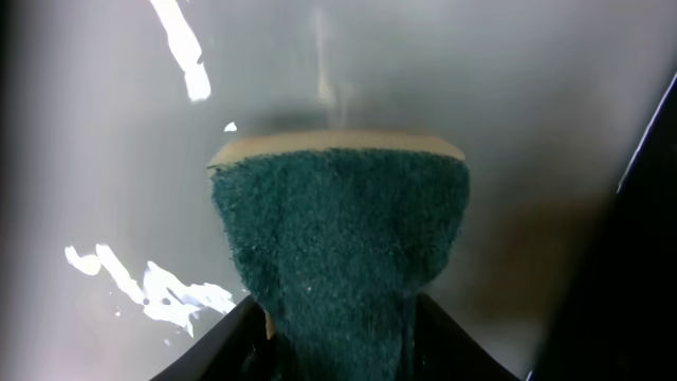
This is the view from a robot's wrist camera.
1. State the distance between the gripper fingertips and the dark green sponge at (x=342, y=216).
That's about 3.7 centimeters.
